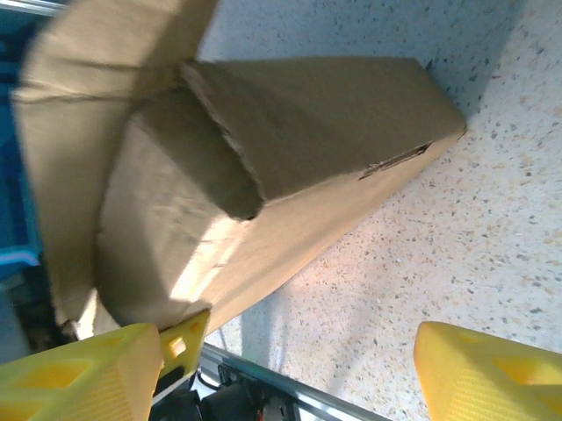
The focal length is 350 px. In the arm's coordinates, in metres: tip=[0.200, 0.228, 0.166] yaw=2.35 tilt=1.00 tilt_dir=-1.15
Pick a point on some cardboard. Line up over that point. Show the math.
Cardboard: pixel (317, 138)
Spot straight below the gripper: (531, 251)
Error right in the image ≈ -0.022 m
Error up in the image ≈ 0.055 m
Image right, in the arm's axes = (cos(yaw), sin(yaw)) = (cos(2.35), sin(2.35)) = (-0.703, 0.711)
Image up, in the arm's axes = (-sin(yaw), cos(yaw)) = (-0.711, -0.703)
Move = error right × image right + error up × image up = -0.022 × (-0.703, 0.711) + 0.055 × (-0.711, -0.703) = (-0.024, -0.054) m
New position = tip + move = (0.200, 0.228) + (-0.024, -0.054) = (0.176, 0.174) m
Length of the move = √((-0.024)² + (-0.054)²) = 0.059 m
Already lined up (within 0.02 m)? 0.059 ≥ 0.02, so no
